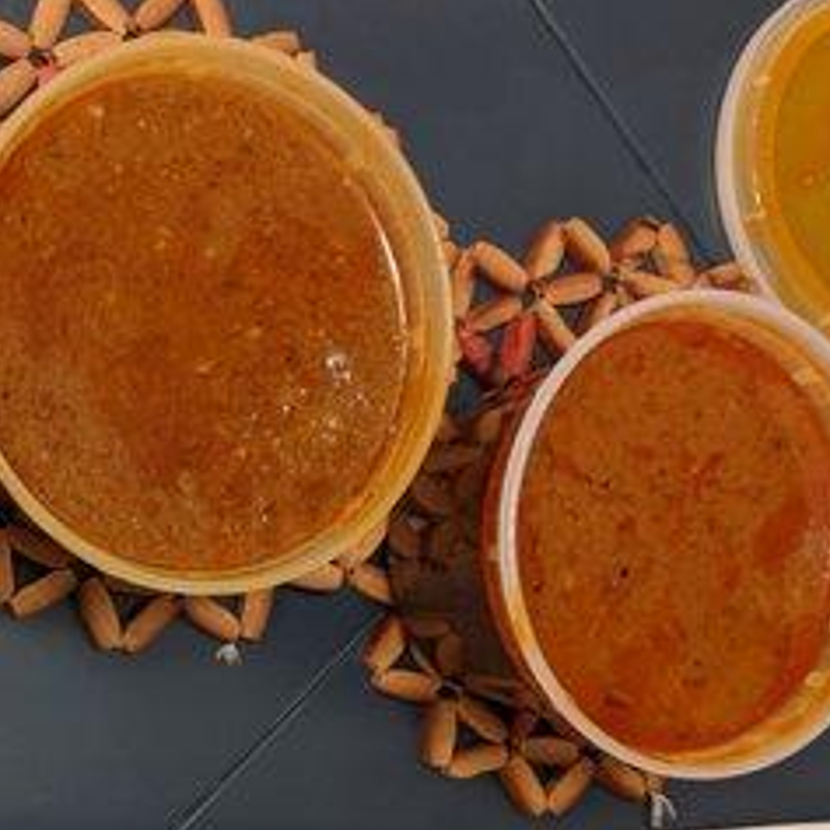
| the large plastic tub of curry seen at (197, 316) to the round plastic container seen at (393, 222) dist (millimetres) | 60 |
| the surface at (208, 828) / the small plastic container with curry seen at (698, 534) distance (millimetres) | 150 |
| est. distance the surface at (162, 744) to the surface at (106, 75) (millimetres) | 179 |
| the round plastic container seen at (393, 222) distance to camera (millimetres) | 737 |
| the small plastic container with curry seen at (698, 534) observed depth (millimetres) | 765 |
